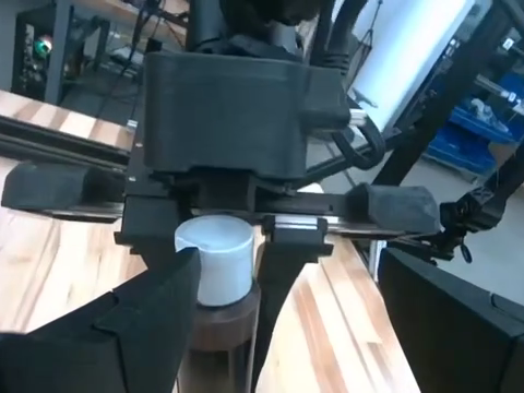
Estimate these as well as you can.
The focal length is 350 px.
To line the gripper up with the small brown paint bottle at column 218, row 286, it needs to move 2.5cm left.
